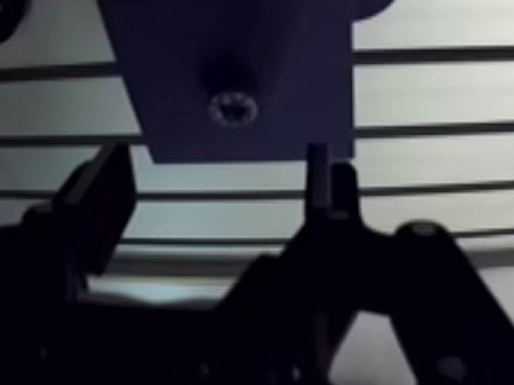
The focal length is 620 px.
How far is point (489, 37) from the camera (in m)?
0.267
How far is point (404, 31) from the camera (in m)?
0.265
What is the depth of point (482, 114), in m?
0.301
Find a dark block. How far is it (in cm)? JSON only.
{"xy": [226, 0], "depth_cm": 17.0}
